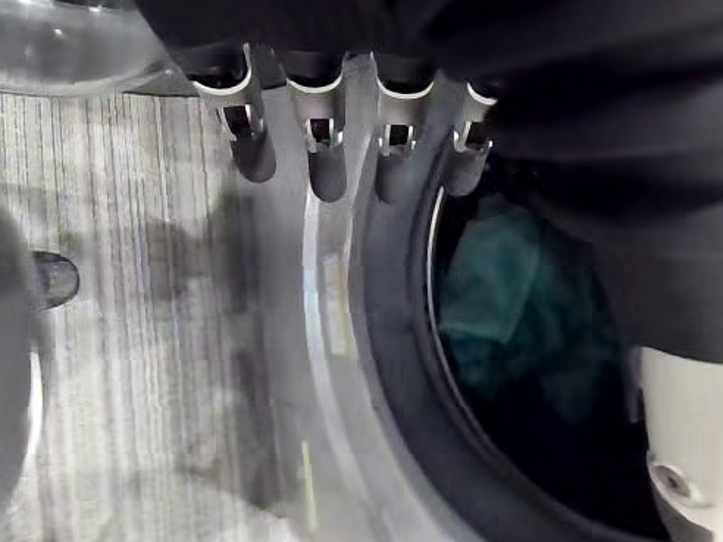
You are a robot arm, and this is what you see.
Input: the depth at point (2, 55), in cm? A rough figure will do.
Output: 27 cm.
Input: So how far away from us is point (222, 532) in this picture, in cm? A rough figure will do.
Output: 56 cm.
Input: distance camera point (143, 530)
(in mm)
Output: 531 mm.
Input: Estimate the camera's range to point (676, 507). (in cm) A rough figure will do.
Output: 8 cm.
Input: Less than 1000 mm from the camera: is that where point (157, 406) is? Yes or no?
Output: Yes.
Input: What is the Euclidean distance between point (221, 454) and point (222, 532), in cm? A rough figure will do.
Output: 9 cm.
